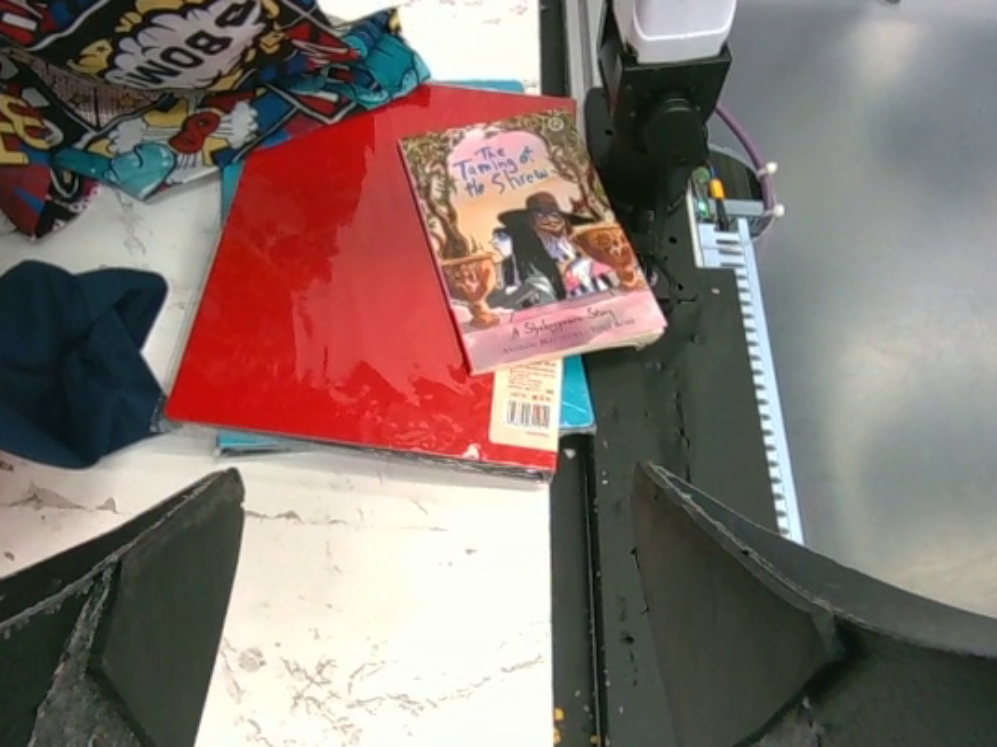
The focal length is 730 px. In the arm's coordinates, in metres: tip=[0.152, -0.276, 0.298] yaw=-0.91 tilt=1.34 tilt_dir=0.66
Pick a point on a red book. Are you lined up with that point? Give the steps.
Red book: pixel (323, 339)
Going straight down, the gripper lands at: (439, 657)
Error right in the image ≈ -0.072 m
Error up in the image ≈ 0.184 m
Image right, in the arm's axes = (cos(yaw), sin(yaw)) = (cos(-0.91), sin(-0.91)) = (0.614, -0.790)
Image up, in the arm's axes = (-sin(yaw), cos(yaw)) = (0.790, 0.614)
Move = error right × image right + error up × image up = -0.072 × (0.614, -0.790) + 0.184 × (0.790, 0.614) = (0.101, 0.170) m
Target = tip + move = (0.152, -0.276) + (0.101, 0.170) = (0.253, -0.106) m
Length of the move = √(0.101² + 0.170²) = 0.198 m
Lined up (within 0.02 m)? 0.198 ≥ 0.02, so no
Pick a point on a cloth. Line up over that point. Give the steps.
Cloth: pixel (25, 364)
Going straight down, the gripper lands at: (439, 657)
Error right in the image ≈ -0.189 m
Error up in the image ≈ 0.110 m
Image right, in the arm's axes = (cos(yaw), sin(yaw)) = (cos(-0.91), sin(-0.91)) = (0.614, -0.790)
Image up, in the arm's axes = (-sin(yaw), cos(yaw)) = (0.790, 0.614)
Move = error right × image right + error up × image up = -0.189 × (0.614, -0.790) + 0.110 × (0.790, 0.614) = (-0.029, 0.217) m
Target = tip + move = (0.152, -0.276) + (-0.029, 0.217) = (0.123, -0.059) m
Length of the move = √((-0.029)² + 0.217²) = 0.219 m
Already lined up (within 0.02 m)? 0.219 ≥ 0.02, so no
